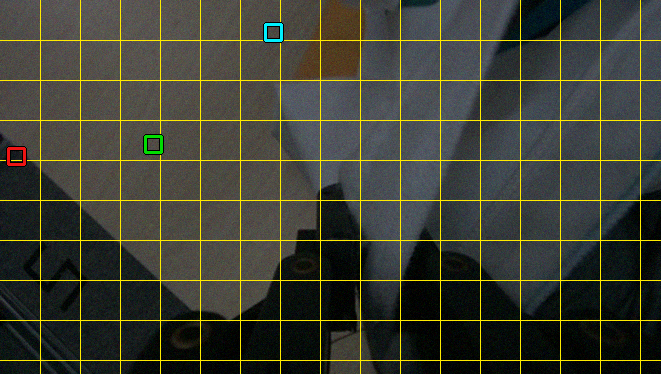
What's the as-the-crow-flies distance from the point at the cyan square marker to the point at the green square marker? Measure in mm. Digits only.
149
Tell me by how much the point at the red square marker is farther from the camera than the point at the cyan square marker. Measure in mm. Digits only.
759
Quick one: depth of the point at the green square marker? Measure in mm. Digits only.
307
